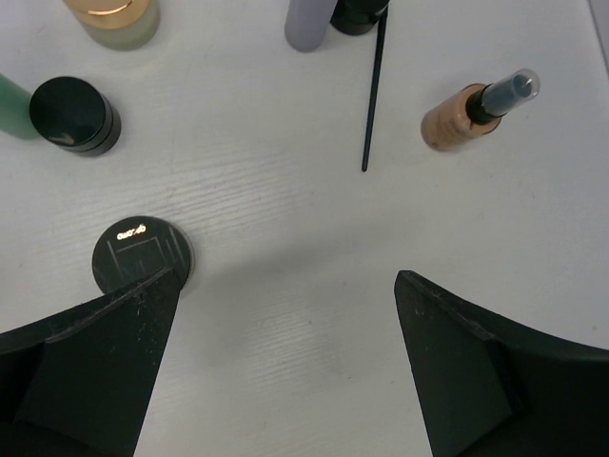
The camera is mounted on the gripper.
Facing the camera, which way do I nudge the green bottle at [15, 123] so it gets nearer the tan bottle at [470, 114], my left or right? left
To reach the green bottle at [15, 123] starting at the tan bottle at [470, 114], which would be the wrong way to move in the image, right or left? right
